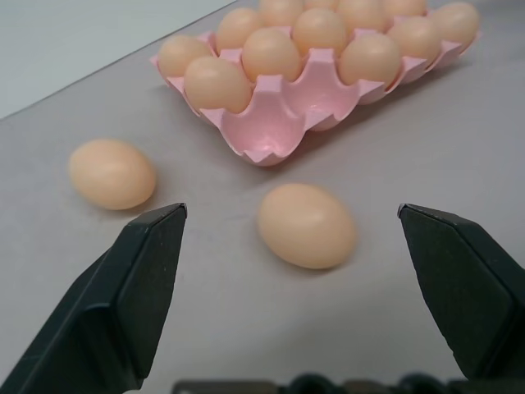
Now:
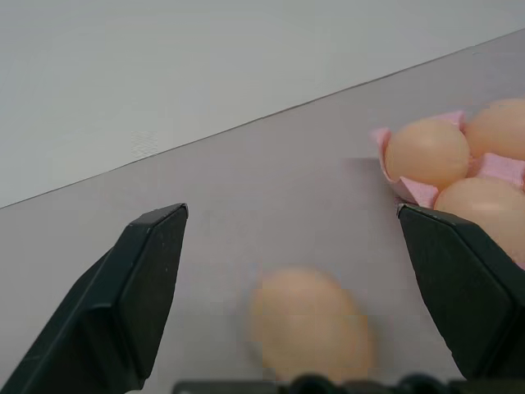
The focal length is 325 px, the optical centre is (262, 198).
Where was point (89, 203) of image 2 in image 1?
out of view
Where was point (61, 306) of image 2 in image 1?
on the gripper
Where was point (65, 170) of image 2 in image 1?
out of view
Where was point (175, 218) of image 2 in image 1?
on the gripper
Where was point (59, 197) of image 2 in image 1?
out of view
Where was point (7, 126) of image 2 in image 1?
out of view
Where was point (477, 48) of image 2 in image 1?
out of view
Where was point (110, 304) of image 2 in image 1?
on the gripper
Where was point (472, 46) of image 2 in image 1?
out of view
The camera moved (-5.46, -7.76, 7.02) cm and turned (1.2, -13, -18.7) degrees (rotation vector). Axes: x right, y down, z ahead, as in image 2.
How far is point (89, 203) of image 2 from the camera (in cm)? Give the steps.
Match in image 1: out of view, so can't triangulate
Estimated depth ≈ 18.7 cm
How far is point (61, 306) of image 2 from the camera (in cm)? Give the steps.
Match in image 1: it moves with the camera, so can't triangulate
Estimated depth ≈ 6.0 cm
